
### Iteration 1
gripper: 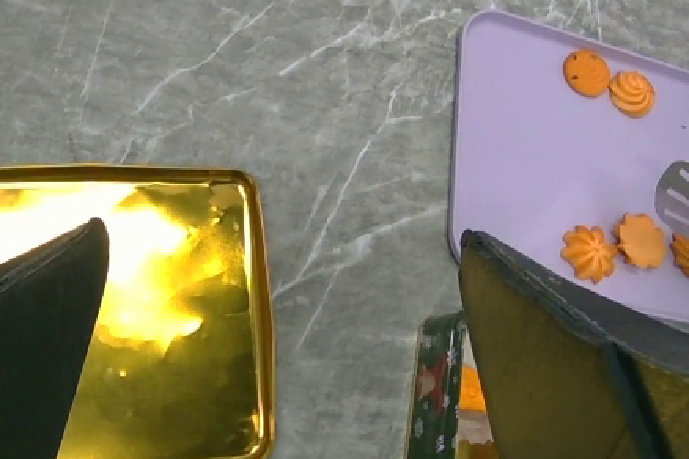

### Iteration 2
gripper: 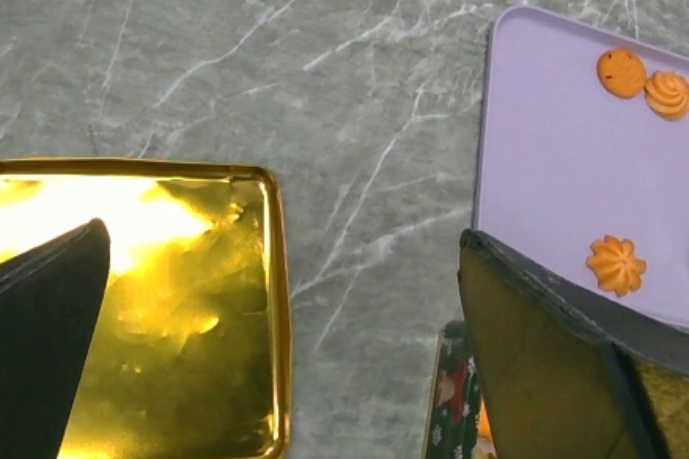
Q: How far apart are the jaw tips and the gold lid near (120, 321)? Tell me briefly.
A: 0.231 metres.
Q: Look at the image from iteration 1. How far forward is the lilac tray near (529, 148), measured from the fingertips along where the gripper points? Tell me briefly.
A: Looks like 0.232 metres.
